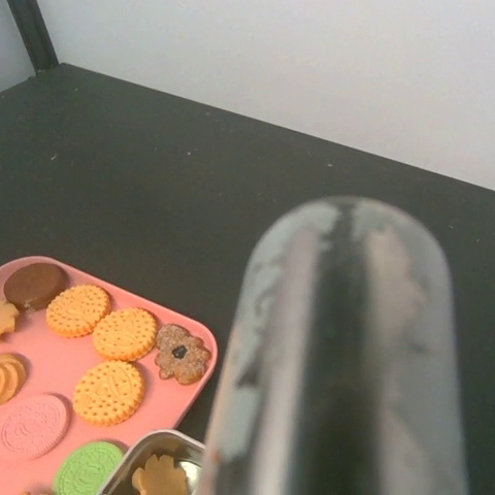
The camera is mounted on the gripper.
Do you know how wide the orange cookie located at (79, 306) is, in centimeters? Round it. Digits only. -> 5
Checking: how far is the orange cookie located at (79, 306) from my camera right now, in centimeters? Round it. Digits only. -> 36
